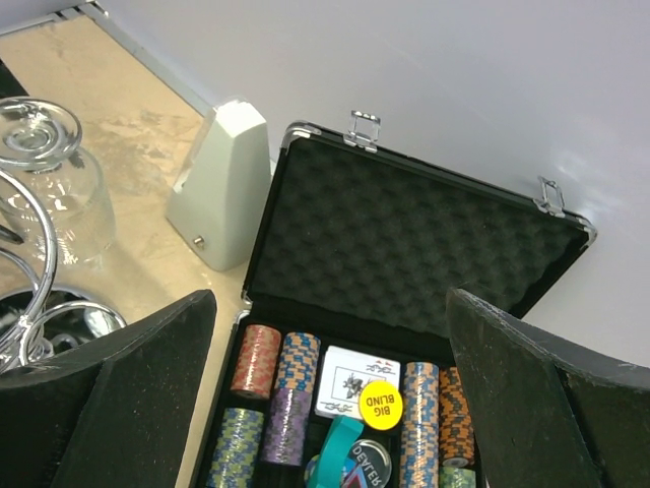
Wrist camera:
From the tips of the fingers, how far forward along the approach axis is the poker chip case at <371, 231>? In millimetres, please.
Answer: The poker chip case at <371, 231>: 178 millimetres.
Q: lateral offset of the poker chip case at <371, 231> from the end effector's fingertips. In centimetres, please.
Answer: Around 3.8 centimetres right.
